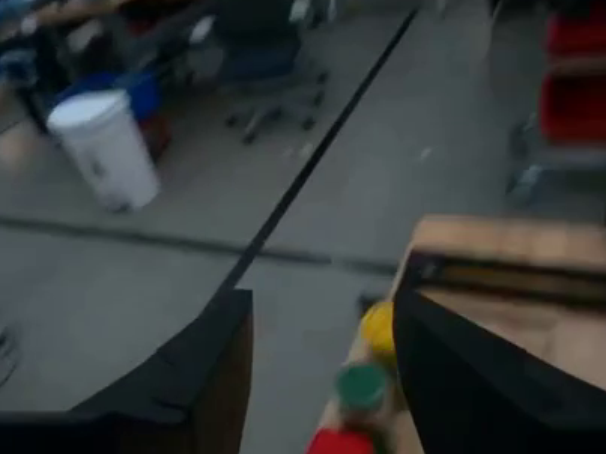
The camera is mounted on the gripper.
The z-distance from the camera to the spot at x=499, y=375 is 6.9 centimetres.
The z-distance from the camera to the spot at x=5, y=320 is 229.4 centimetres.
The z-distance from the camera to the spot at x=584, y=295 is 70.9 centimetres.
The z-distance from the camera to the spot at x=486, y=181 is 236.0 centimetres.
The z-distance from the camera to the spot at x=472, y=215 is 218.8 centimetres.
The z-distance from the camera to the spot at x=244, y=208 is 263.8 centimetres.
